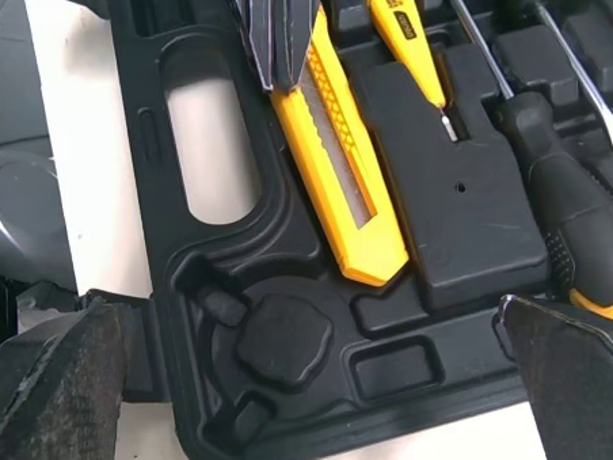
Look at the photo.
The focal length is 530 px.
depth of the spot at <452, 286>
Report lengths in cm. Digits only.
16.4
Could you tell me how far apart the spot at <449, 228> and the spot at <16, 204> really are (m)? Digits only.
0.317
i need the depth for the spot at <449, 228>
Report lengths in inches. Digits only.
6.8
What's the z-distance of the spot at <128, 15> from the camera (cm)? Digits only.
21.0
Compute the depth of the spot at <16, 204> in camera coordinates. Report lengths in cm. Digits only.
36.6
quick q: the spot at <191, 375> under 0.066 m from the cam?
no
